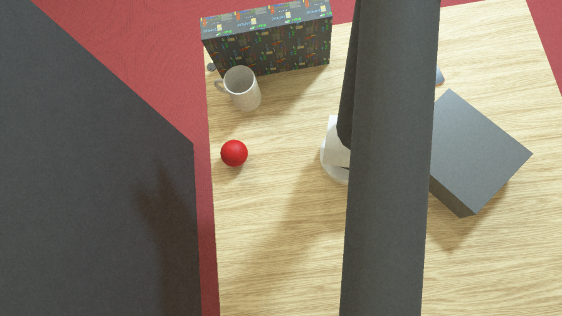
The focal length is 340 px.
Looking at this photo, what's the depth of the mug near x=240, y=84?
0.893 m.
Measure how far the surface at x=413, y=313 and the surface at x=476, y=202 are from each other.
I'd say 0.459 m.
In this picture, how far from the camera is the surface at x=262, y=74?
It's roughly 0.911 m from the lens.
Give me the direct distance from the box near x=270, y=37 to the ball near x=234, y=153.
Straight line: 0.273 m.
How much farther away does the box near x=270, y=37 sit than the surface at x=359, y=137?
The box near x=270, y=37 is 0.408 m farther back.
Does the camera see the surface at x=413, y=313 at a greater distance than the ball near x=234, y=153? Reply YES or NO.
NO.
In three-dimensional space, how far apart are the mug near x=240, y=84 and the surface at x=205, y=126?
Roughly 0.904 m in a straight line.
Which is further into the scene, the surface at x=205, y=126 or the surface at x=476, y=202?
I think the surface at x=205, y=126.
